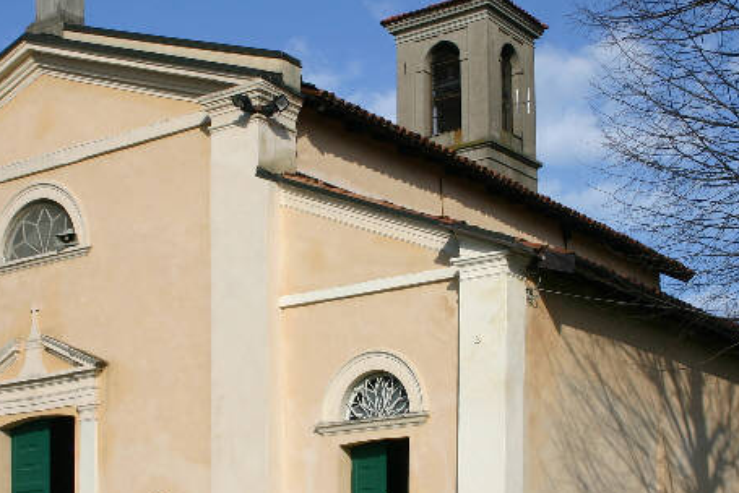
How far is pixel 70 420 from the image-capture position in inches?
691

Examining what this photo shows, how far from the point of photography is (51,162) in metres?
17.6

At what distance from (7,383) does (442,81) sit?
9.09 metres

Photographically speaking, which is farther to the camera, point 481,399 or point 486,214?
point 486,214

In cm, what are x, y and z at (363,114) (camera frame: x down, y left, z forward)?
(-146, 7, 1621)

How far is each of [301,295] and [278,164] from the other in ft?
4.86

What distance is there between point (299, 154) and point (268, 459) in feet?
11.3

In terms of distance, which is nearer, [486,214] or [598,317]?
[598,317]

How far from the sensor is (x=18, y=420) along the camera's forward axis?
1719 cm

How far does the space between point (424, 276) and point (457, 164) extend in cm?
379

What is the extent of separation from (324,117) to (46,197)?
3705mm

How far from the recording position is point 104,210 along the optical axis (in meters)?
16.9

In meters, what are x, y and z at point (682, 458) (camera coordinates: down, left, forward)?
(2.43, -3.60, 16.89)

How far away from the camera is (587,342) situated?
1514cm

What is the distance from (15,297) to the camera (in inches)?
693

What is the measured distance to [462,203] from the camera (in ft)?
59.8

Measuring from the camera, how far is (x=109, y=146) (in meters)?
16.9

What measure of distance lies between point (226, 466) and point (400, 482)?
1789 mm

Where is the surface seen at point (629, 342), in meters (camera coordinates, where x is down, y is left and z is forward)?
(1.05, -2.82, 15.98)

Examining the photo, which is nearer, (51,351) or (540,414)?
(540,414)

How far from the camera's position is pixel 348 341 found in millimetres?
14519
